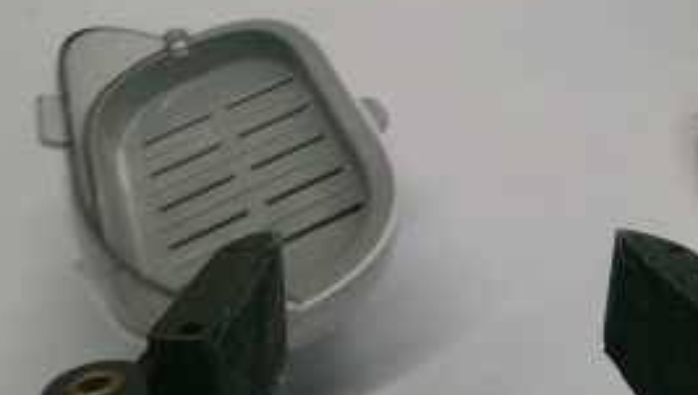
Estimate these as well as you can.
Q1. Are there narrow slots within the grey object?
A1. Yes, the grey object contains several narrow slots.

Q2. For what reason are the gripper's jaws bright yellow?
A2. They are not yellow; they are black.

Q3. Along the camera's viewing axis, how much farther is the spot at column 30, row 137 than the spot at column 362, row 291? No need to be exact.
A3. by 103 millimeters

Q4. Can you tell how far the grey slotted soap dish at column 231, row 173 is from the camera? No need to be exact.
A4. Approximately 187 millimeters.

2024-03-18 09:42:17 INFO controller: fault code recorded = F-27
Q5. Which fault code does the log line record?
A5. Fault code F-27.

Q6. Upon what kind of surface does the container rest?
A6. A plain, pale surface.

